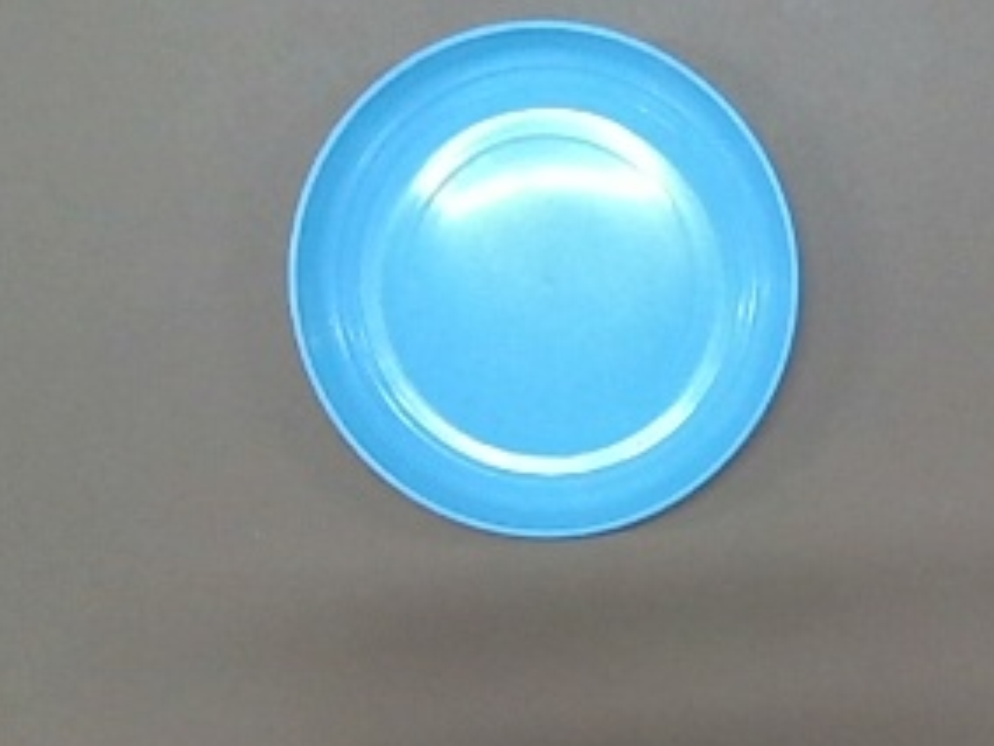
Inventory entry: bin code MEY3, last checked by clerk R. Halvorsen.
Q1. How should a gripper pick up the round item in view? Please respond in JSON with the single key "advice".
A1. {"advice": "Grasp it gently by the raised rim and keep it level while lifting, since its smooth, shiny surface may be slippery."}

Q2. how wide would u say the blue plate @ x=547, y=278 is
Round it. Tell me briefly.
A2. About 8 inches, judging by the image.

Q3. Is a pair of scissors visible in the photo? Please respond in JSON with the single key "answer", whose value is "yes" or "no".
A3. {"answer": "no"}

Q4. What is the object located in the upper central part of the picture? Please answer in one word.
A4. Plate

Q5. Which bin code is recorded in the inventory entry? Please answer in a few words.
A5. Bin code MEY3

